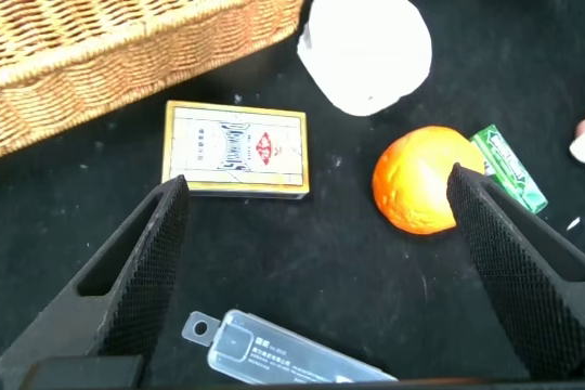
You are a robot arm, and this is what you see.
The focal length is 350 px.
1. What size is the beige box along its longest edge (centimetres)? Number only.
9.5
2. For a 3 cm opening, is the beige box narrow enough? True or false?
false
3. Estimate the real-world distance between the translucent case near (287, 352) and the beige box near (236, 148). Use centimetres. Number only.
13.4
